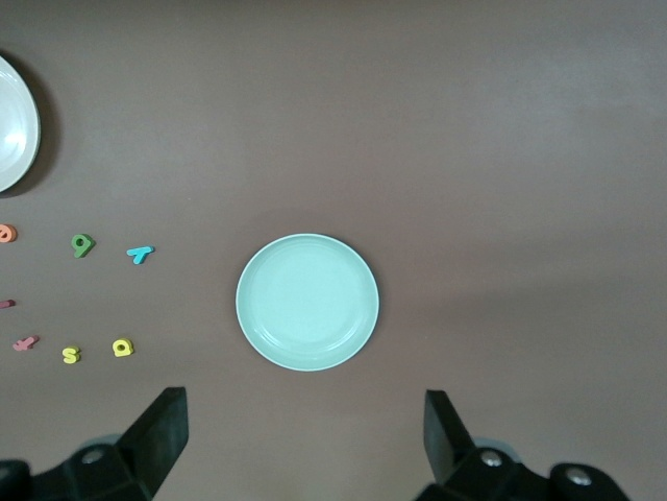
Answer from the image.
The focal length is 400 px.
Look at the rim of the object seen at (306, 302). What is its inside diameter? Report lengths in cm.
18.7 cm
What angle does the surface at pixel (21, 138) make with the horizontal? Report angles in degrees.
11°
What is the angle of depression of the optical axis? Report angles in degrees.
81°
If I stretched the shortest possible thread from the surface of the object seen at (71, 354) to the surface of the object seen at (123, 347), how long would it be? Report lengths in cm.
5.1 cm
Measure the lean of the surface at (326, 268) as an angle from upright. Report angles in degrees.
87°
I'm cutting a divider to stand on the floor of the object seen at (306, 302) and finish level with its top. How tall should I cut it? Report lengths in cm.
1.8 cm
